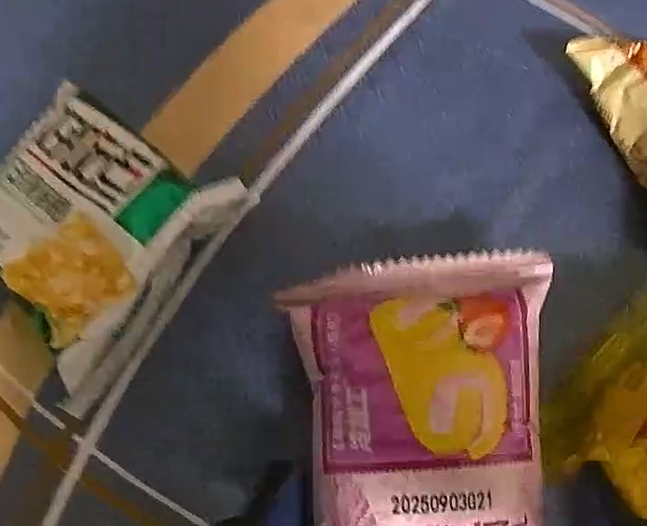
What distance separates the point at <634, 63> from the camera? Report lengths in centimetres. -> Around 15.0 cm.
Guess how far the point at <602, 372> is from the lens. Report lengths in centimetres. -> Estimated at 12.3 cm.
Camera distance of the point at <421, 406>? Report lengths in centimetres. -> Maybe 9.9 cm.
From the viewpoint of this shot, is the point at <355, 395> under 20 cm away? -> yes
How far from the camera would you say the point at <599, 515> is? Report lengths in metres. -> 0.081 m or so.
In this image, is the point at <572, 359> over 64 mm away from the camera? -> yes
